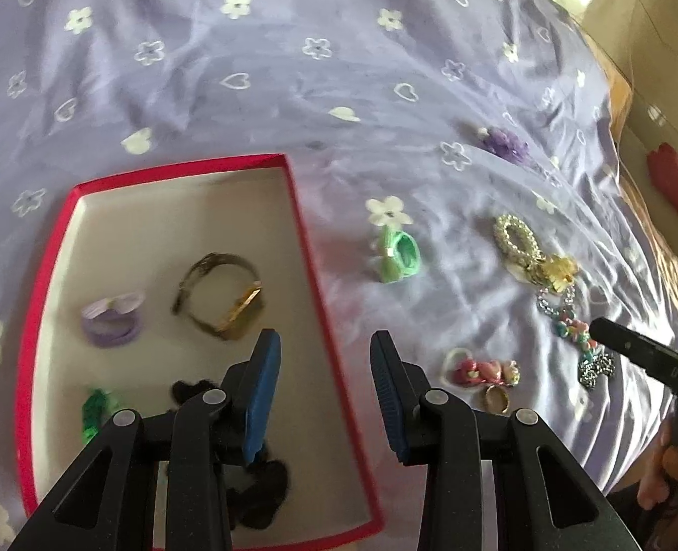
* **sensor-to-spot at (144, 72) distance (cm):** 28.2
* **sensor-to-spot at (426, 199) distance (cm):** 29.2
* **the spot at (485, 431) depth estimate (cm):** 7.0
* **the spot at (469, 230) vs the spot at (288, 330) closest:** spot at (288, 330)
